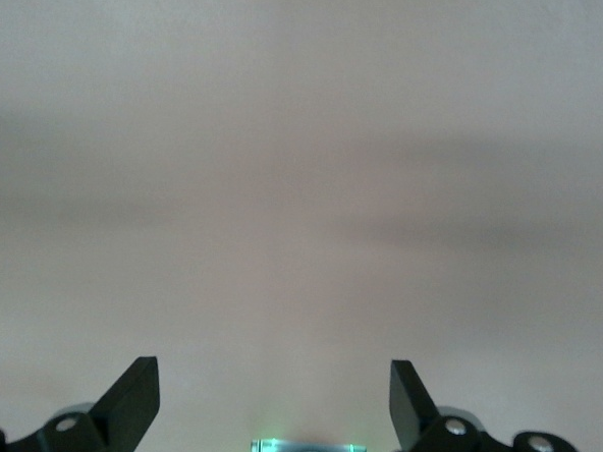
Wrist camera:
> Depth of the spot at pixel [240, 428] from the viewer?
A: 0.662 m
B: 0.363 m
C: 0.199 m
A
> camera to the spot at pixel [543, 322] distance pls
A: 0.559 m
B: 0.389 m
A
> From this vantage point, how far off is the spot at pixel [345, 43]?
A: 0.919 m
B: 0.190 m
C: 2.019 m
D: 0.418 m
D
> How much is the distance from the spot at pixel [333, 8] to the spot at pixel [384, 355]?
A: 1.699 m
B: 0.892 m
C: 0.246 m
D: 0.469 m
D
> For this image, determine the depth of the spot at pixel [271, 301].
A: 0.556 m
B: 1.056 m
A
